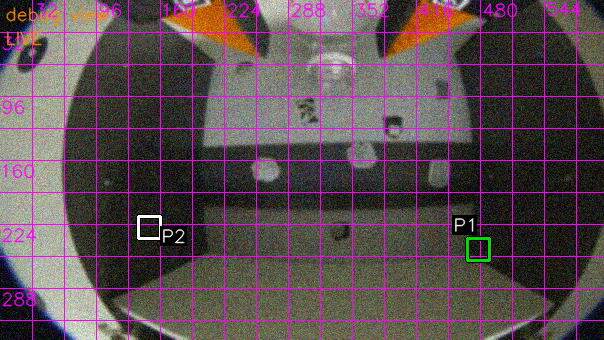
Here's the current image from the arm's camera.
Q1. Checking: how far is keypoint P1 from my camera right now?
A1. 275 mm

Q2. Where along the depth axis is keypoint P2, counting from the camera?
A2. 254 mm

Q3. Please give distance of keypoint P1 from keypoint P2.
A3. 506 mm

